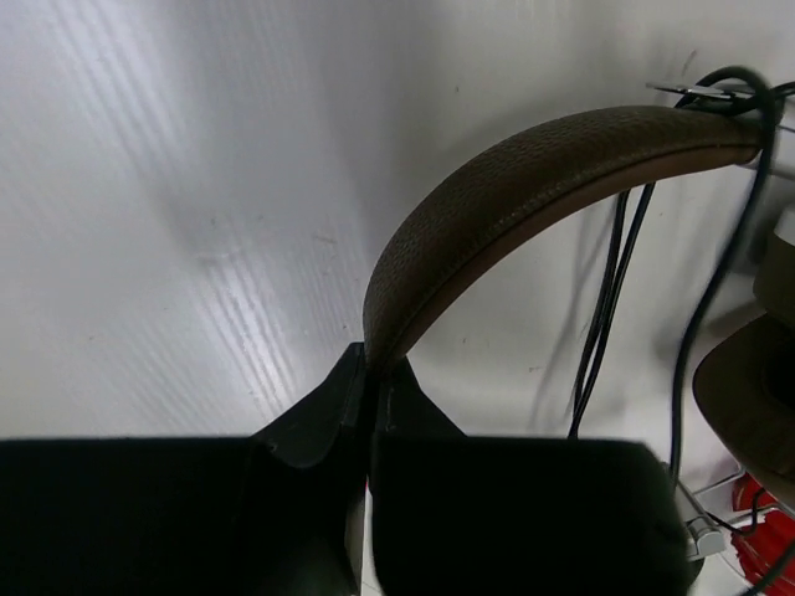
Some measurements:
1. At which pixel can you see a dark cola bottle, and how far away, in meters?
Can't see any dark cola bottle
